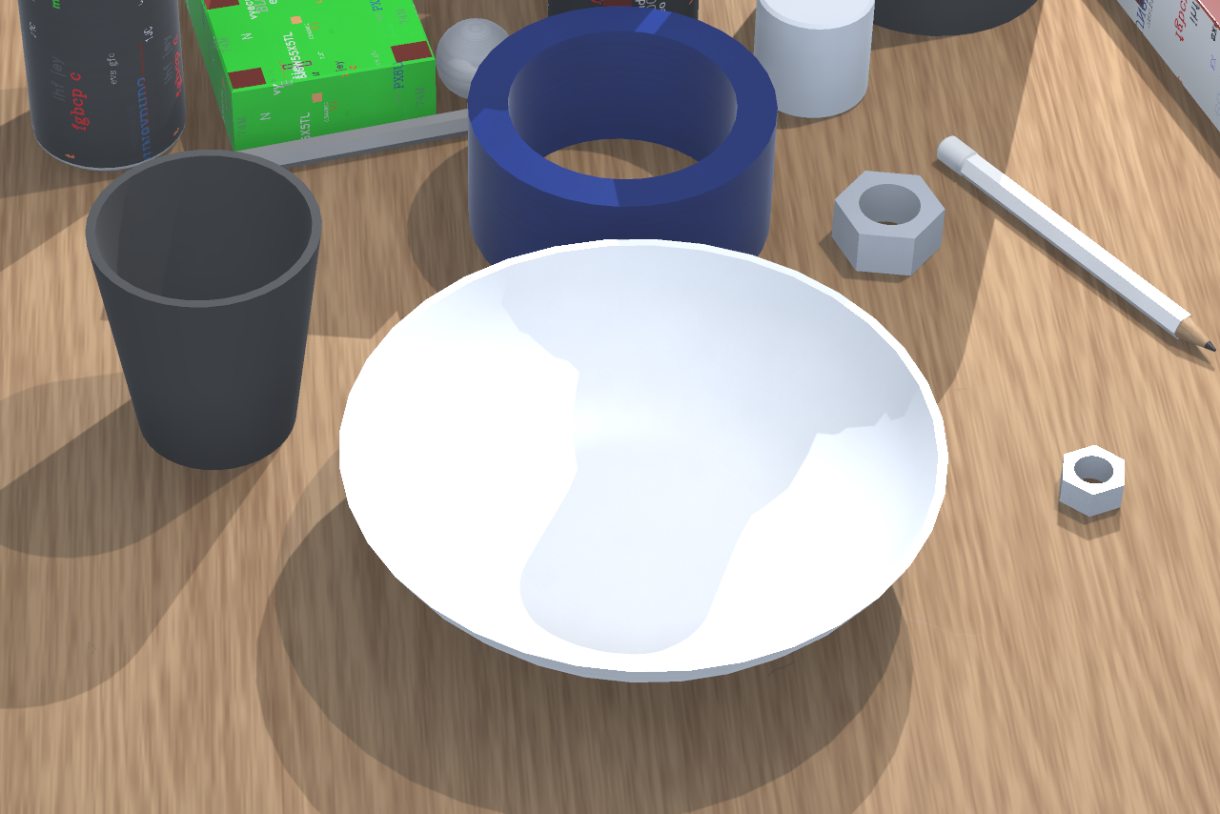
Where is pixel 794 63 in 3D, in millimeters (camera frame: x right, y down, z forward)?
(64, -118, 1326)

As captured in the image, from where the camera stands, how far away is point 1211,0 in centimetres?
133.2

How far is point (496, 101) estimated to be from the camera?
4.175 feet

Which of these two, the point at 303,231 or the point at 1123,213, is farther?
the point at 1123,213

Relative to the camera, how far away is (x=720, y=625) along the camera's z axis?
45.95 inches

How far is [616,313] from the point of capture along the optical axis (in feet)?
4.05

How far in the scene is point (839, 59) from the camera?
52.19 inches

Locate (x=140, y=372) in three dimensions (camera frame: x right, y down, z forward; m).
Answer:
(-0.145, -0.011, 1.188)

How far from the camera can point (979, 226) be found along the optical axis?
1305 millimetres

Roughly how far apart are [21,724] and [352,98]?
28.0cm

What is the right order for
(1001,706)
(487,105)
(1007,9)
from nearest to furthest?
(1001,706) < (487,105) < (1007,9)

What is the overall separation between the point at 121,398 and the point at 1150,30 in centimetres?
39.8

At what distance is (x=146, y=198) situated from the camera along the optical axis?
1.20m

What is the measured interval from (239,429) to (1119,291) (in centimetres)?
29.8

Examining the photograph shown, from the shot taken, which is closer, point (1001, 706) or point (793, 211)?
point (1001, 706)

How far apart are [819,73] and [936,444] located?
20.5cm

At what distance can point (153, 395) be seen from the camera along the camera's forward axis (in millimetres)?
1193
